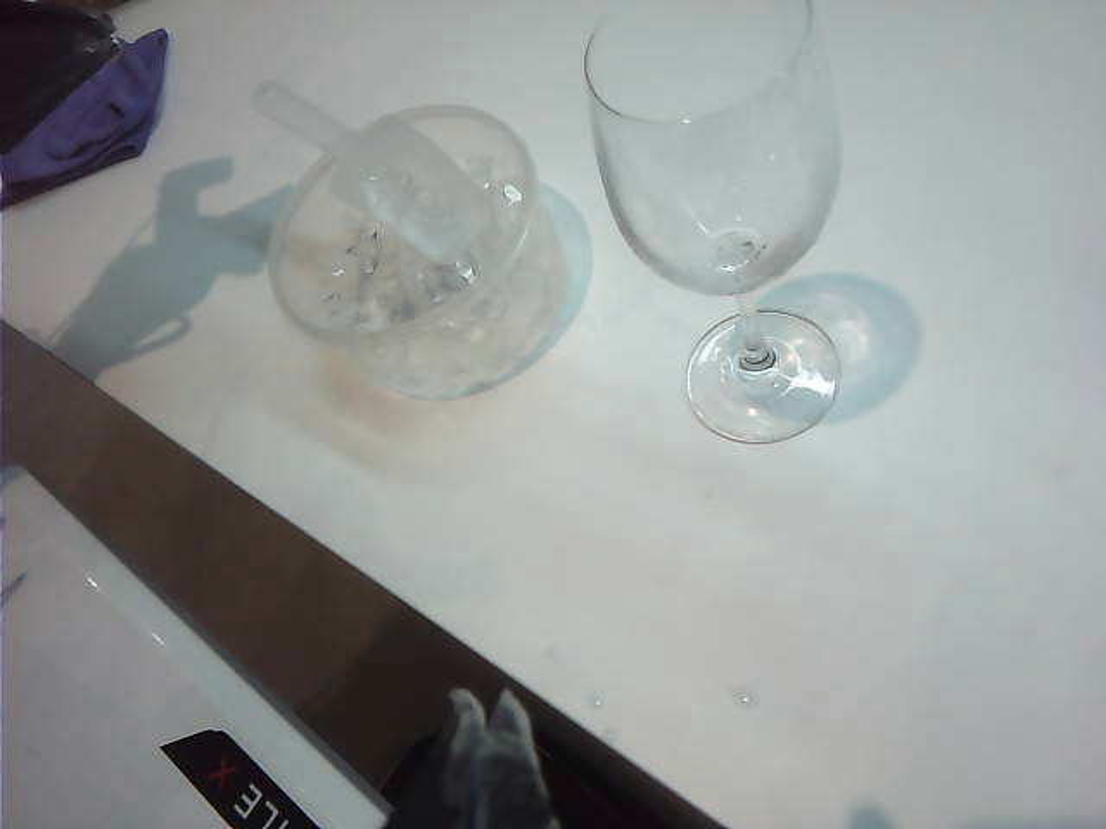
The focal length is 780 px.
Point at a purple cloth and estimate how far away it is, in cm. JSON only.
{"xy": [101, 125], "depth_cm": 66.0}
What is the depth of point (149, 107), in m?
0.658
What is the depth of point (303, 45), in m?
0.649
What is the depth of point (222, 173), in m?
0.606
